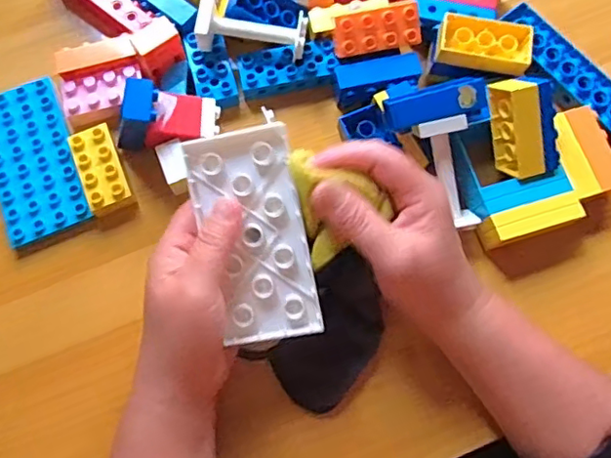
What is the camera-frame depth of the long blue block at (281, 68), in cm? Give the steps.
Edges: (239, 78), (336, 57)
Real span parallel to the image plane: about 7.9 cm
Span in the image = sqrt((336 - 239)^2 + (78 - 57)^2) = 99 px
Focal length: about 580 px
Depth = focal length * real span / span in the image = 580 * 7.9 / 99 = 46.3 cm
